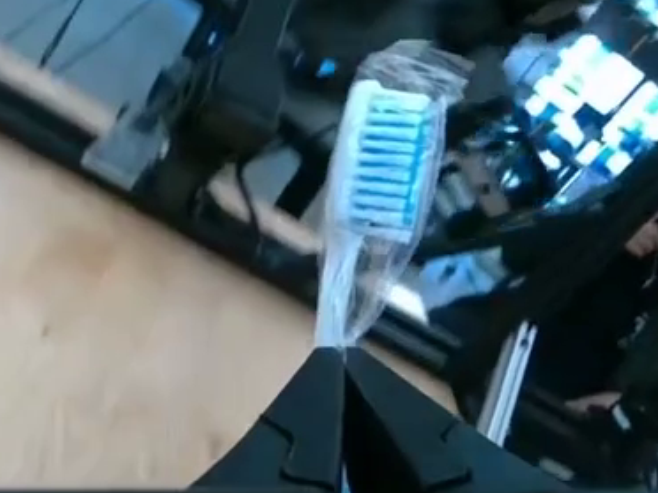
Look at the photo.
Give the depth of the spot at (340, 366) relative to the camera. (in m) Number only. 0.095
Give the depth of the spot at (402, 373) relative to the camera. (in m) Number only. 0.585
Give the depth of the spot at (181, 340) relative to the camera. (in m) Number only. 0.415
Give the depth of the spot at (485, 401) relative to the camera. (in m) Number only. 0.584
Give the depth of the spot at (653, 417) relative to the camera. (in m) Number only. 0.687
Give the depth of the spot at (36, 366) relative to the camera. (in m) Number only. 0.317
